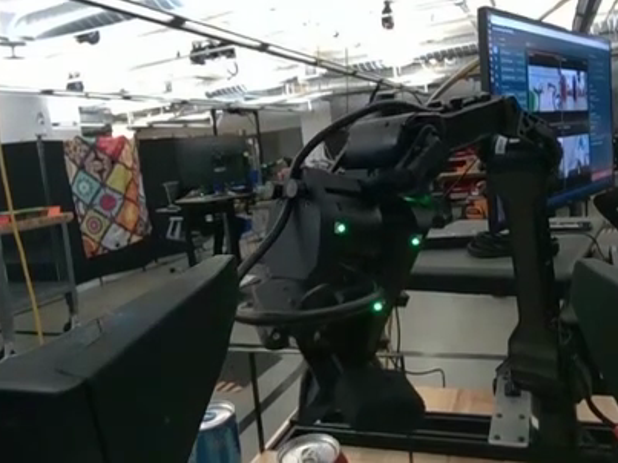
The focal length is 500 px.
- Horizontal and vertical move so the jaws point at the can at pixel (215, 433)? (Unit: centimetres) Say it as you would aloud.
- Fifteen centimetres to the left; thirty-one centimetres down.
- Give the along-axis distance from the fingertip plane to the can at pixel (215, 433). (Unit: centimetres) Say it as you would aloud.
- Twenty-five centimetres.
